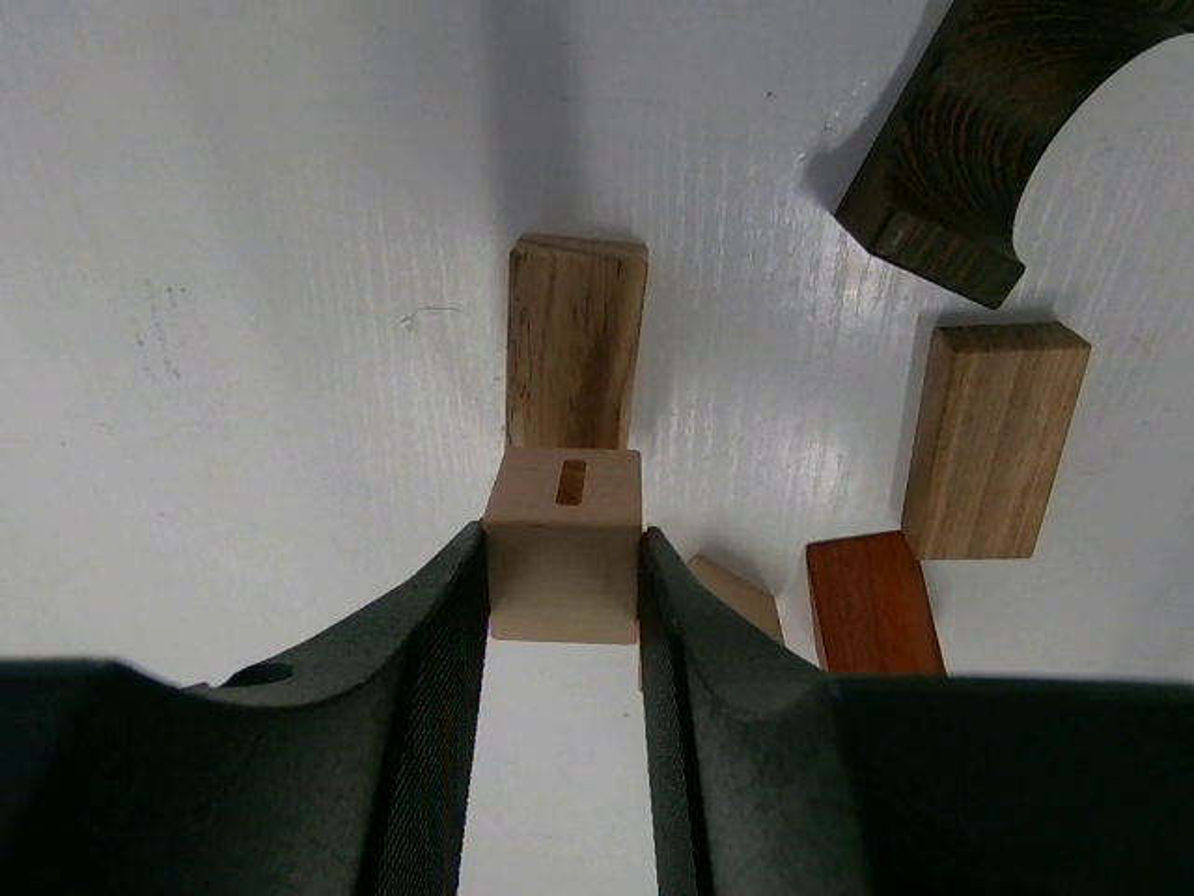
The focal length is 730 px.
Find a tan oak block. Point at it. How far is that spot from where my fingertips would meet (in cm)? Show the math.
Where the fingertips would meet: pixel (565, 539), depth ≈ 14.9 cm
Tan oak block: pixel (1000, 383), depth ≈ 16.2 cm
Ahead = object depth − fingertip depth = 16.2 − 14.9 = 1.3 cm
Right of the fingertips ≈ 9.7 cm
Down from the fingertips ≈ -3.3 cm
Total distance = √(ahead² + right² + down²) = √(1.3² + 9.7² + (-3.3)²) = 10.3 cm
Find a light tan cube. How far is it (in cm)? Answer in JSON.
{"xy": [562, 521], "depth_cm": 13.3}
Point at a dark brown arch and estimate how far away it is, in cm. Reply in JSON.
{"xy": [1010, 66], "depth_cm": 12.9}
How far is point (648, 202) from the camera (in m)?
0.161
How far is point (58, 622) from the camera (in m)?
0.242
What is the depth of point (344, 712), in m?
0.062
